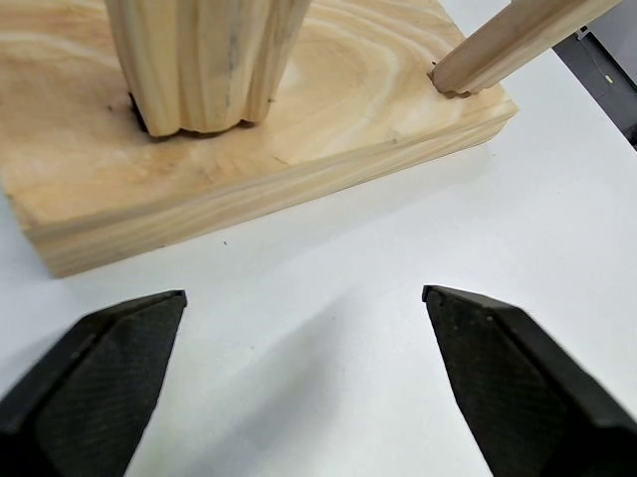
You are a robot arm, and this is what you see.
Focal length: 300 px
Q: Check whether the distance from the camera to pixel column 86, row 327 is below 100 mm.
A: yes
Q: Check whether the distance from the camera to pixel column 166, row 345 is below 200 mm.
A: yes
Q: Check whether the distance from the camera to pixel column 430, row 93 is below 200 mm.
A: yes
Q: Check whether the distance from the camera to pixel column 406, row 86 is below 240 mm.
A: yes
